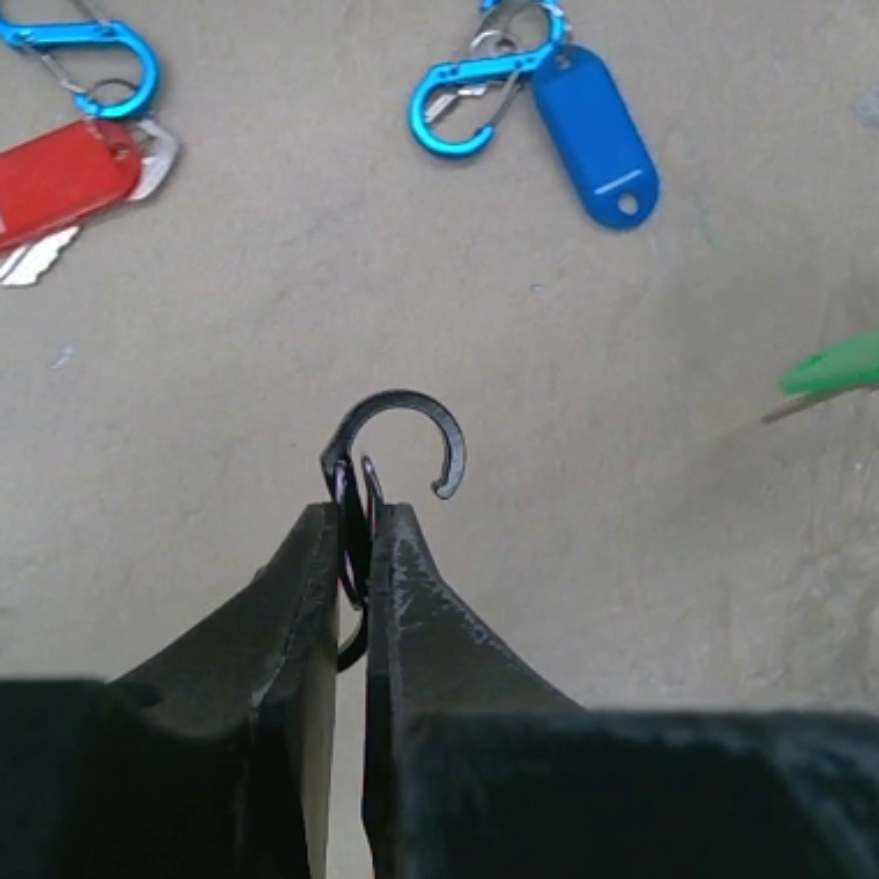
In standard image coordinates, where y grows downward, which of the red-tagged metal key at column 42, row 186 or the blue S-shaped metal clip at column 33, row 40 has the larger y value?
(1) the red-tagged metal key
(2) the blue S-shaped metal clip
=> 1
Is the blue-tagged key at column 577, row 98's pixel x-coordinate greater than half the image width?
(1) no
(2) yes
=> 2
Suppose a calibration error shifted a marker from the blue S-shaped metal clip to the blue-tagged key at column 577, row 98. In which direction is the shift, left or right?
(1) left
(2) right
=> 2
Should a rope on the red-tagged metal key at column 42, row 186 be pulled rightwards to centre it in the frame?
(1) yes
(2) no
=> 1
